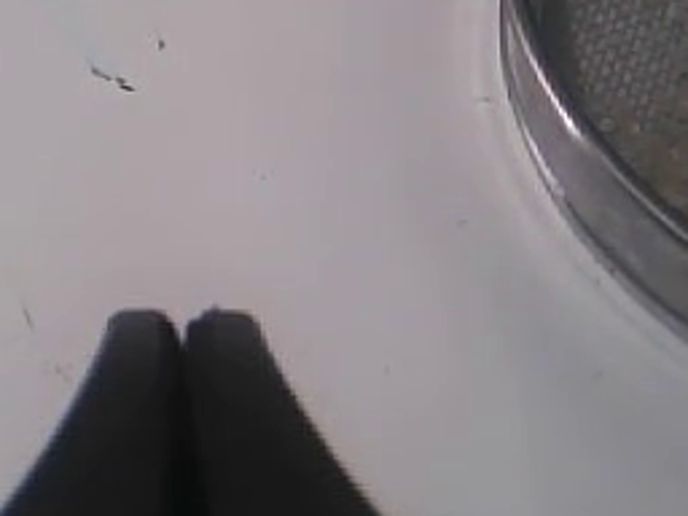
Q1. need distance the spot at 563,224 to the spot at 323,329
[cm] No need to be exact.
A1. Just about 6 centimetres.

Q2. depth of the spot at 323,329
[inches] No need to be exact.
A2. Somewhere near 12 inches.

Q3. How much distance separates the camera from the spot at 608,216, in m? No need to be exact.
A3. Depth: 0.29 metres.

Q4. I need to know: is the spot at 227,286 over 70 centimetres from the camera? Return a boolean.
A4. false

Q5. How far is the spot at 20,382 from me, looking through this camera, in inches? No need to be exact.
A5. That's 12 inches.

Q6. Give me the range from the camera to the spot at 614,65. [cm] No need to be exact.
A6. Maybe 33 centimetres.

